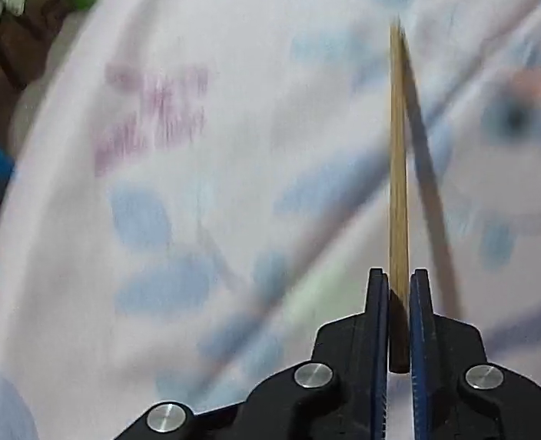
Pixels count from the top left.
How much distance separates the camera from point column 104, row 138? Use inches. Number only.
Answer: 9.3
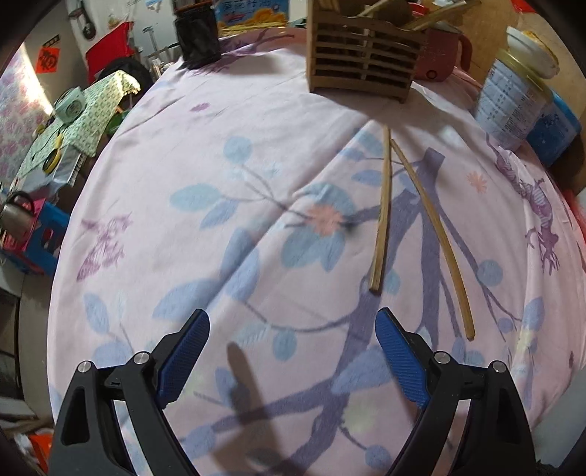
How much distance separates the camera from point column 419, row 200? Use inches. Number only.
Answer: 7.1
